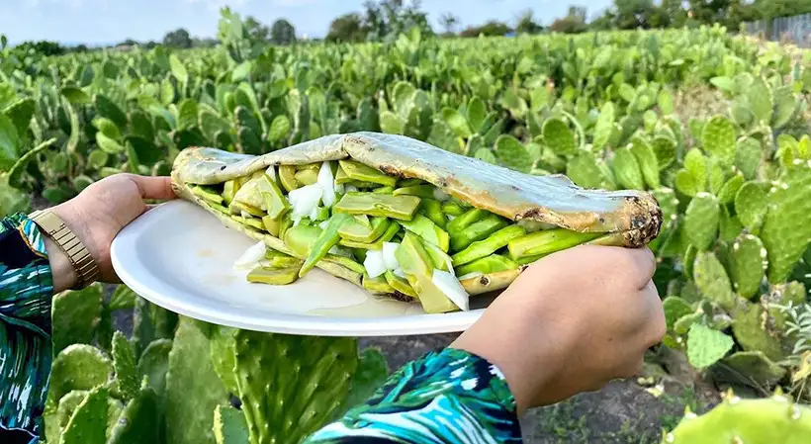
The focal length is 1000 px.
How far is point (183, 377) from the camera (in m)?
0.716
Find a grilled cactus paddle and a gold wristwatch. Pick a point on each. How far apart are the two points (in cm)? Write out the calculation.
Grilled cactus paddle: pixel (402, 204), depth ≈ 57.5 cm
Gold wristwatch: pixel (68, 246), depth ≈ 63.9 cm
Difference in the image plane ≈ 21.5 cm
Depth difference = 63.9 − 57.5 = 6.4 cm
Distance = √(difference in the image plane² + depth difference²) = √(21.5² + 6.4²) = 22.4 cm
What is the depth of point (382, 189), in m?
0.592
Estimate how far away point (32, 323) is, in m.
0.585
